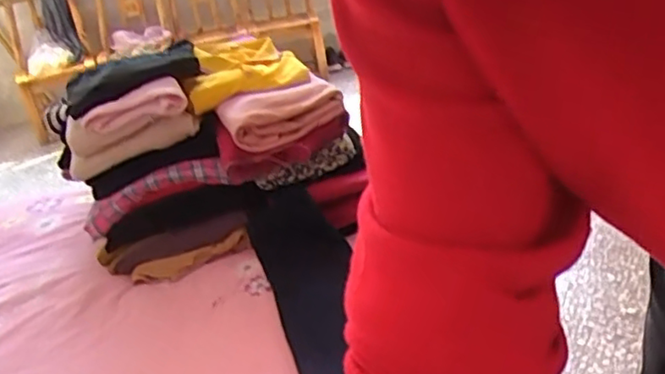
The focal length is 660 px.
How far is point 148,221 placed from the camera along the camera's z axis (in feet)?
3.327

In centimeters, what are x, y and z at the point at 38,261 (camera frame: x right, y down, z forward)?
(-48.5, 12.2, 108.2)

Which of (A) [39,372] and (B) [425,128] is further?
(A) [39,372]

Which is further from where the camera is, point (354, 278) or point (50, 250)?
point (50, 250)

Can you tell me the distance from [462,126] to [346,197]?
2.455ft

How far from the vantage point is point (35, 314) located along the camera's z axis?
0.958 metres

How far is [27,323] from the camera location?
3.089 ft

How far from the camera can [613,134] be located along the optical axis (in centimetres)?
24.7

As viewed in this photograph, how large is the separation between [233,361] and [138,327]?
0.175 metres

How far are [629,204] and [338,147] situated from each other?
774 mm

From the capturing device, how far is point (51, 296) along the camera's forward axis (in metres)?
0.991

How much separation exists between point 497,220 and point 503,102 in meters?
0.052

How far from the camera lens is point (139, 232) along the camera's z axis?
101.0 centimetres

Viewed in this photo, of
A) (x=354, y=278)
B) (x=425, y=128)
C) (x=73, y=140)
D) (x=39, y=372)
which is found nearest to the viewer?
(x=425, y=128)

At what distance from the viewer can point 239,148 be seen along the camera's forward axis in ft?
3.242

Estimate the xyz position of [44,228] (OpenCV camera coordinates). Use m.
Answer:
(-0.513, 0.073, 1.167)

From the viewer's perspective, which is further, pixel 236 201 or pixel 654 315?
pixel 236 201

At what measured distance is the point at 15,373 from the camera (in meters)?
0.851

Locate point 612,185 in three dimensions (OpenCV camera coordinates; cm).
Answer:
(11.3, -0.1, 26.5)

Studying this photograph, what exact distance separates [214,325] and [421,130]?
2.327ft

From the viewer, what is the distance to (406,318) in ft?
0.931

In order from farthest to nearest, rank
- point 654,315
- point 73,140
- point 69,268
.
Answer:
point 69,268 > point 73,140 > point 654,315

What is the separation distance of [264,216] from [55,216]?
1.434ft
